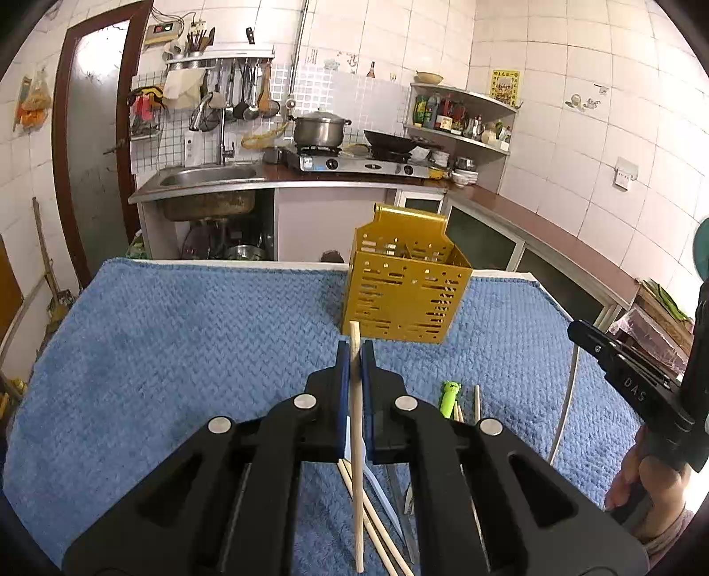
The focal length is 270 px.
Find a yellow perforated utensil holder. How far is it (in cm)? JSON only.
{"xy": [410, 277], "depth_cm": 32.8}
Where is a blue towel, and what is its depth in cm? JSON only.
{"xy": [158, 348], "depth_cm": 28.8}
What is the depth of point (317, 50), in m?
1.159
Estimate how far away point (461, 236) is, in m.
1.374
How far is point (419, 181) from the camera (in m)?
1.381
